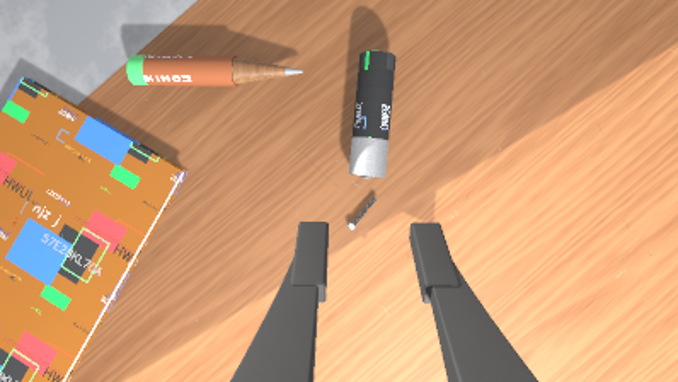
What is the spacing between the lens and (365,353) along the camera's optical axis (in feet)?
0.833

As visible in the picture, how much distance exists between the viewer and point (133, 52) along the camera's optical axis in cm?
25.3

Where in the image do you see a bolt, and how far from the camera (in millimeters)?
(353,224), 247 millimeters

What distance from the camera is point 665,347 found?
0.245 metres

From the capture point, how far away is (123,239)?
9.79 inches

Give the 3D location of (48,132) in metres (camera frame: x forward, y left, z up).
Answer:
(0.248, 0.176, 0.036)

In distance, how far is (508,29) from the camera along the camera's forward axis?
241mm

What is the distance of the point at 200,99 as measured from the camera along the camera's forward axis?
252mm

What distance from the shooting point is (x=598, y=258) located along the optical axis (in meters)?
0.244

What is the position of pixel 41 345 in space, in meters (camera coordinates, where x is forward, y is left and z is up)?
(0.254, 0.174, -0.089)

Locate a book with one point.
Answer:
[31,251]

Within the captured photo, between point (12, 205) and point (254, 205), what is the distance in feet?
0.478

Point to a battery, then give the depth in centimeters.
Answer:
[372, 115], 22.6 centimeters

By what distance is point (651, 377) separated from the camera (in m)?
0.246

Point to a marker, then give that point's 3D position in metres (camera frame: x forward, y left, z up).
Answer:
(200, 70), at (0.233, 0.080, 0.070)
